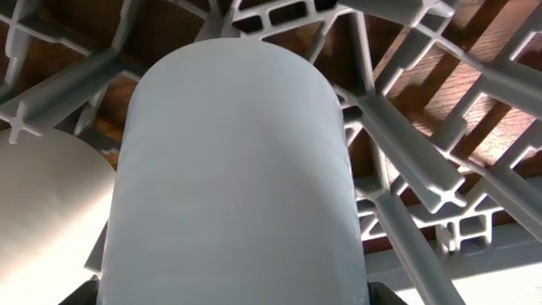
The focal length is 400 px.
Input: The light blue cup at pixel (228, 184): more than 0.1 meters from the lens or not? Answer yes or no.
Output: No
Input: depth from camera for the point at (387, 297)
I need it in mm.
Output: About 85 millimeters
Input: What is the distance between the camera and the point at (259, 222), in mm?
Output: About 75 millimeters
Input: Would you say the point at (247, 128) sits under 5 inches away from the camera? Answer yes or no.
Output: Yes
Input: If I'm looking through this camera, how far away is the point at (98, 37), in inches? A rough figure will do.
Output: About 7 inches
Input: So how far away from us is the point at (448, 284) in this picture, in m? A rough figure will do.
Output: About 0.15 meters
